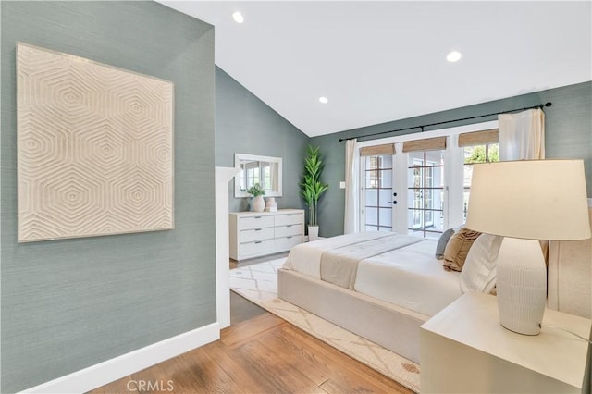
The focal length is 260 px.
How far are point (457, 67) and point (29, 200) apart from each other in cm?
381

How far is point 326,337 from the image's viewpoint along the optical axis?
2064mm

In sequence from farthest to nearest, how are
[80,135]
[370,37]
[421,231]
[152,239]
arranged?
[421,231]
[370,37]
[152,239]
[80,135]

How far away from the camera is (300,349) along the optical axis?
6.31 feet

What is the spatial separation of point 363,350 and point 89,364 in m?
1.74

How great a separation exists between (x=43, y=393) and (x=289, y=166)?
14.6 ft

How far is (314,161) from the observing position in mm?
5395

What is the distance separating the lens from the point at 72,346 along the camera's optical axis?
1.49 m

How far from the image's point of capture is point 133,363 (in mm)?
1667

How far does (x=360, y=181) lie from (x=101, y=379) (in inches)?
171

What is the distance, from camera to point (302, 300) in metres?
2.52

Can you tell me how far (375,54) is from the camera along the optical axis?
298 centimetres

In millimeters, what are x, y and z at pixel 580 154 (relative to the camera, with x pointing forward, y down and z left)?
(2818, -452, -3052)

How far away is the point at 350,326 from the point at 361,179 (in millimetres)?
3218

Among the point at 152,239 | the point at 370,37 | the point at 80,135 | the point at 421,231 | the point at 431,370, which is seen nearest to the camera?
the point at 431,370

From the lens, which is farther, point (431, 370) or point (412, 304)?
point (412, 304)

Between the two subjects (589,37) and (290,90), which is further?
(290,90)

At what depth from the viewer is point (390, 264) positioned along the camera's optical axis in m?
2.02

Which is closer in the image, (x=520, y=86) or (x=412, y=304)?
(x=412, y=304)

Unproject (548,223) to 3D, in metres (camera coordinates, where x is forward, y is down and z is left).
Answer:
(0.97, 0.10, -0.93)

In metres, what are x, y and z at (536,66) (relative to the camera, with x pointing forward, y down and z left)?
(2.70, -1.34, -2.47)

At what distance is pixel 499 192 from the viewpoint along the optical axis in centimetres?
107

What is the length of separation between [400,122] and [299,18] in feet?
7.83
